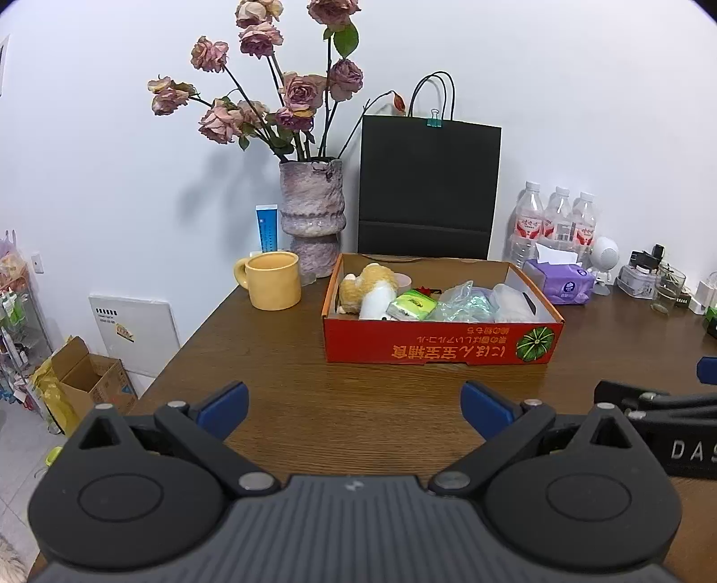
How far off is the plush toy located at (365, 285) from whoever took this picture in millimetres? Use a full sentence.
From where the picture was taken, the plush toy located at (365, 285) is about 485 mm away.
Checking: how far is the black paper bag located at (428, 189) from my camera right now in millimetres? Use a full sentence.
In camera coordinates, the black paper bag located at (428, 189) has a depth of 571 mm.
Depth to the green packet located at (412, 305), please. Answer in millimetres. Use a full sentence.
The green packet located at (412, 305) appears at a camera distance of 448 mm.
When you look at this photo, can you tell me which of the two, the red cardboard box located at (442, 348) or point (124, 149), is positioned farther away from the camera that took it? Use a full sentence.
When the red cardboard box located at (442, 348) and point (124, 149) are compared by camera distance, the farther is point (124, 149).
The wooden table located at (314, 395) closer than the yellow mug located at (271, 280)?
yes
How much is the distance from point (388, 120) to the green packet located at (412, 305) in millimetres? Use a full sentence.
Measured point to point, point (388, 120) and the green packet located at (412, 305) are 335 mm apart.
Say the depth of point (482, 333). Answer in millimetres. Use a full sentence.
Measured from the camera, point (482, 333) is 405 mm away.
